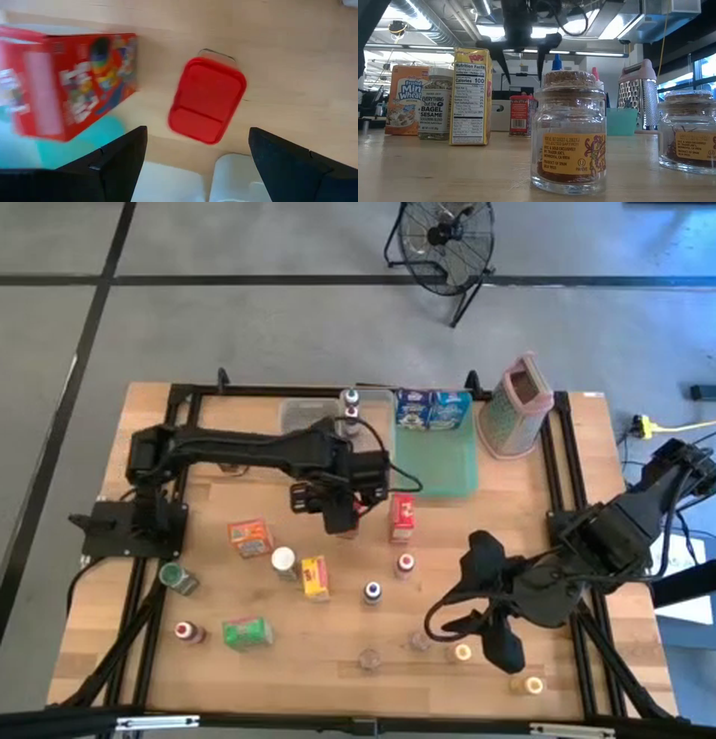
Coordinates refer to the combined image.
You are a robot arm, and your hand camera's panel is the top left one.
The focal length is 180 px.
> How much more forward travel do the fingers need to be level with the red jar at 208,100?
1) 0.7 in
2) 1.3 in
3) 0.4 in
2
> Give me the side offset to the red jar at 208,100, measured from the fingertips.
0.4 in right
